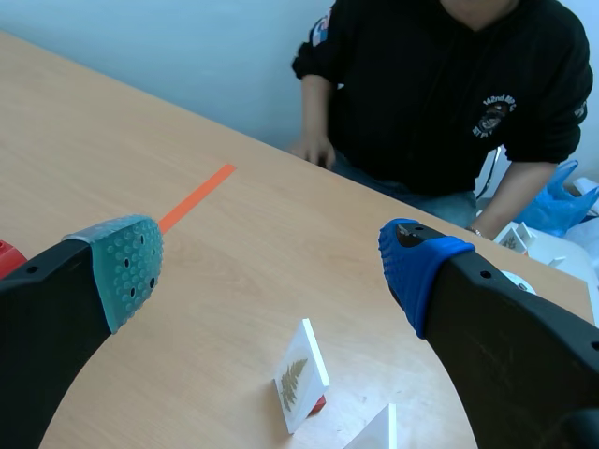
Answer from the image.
**Question:** When you look at this photo, can you tell me which of the two, the surface at (191, 433) or the surface at (388, 307), is positioned farther away from the camera that took it? Use a full sentence.
**Answer:** Checking the surface at (191, 433) against the surface at (388, 307), the farther from the camera turns out to be the surface at (388, 307).

**Question:** Is the surface at (427, 85) or is the surface at (194, 26) the farther one from the camera? Use a full sentence.
**Answer:** Of the surface at (427, 85) and the surface at (194, 26), the more distant from the viewpoint is the surface at (194, 26).

**Question:** I want the depth gap: how far behind the surface at (258, 364) is the surface at (258, 159)? Use a full sentence.
**Answer:** Measured from the camera, the surface at (258, 159) sits behind the surface at (258, 364) by 24.8 centimetres.

**Question:** Checking: how far is the surface at (191, 433) from the surface at (427, 85)? Use a full sentence.
**Answer:** In the real scene, the surface at (191, 433) and the surface at (427, 85) are separated by 64.1 centimetres, point to point.

**Question:** What's the length of the vector from the surface at (194, 26) to the surface at (258, 159)? Use a full sentence.
**Answer:** The distance separating the surface at (194, 26) and the surface at (258, 159) is roughly 59.2 centimetres.

**Question:** depth from camera for the surface at (197, 111)
Use a full sentence.
**Answer:** The range from the camera to the surface at (197, 111) is 116.3 centimetres.

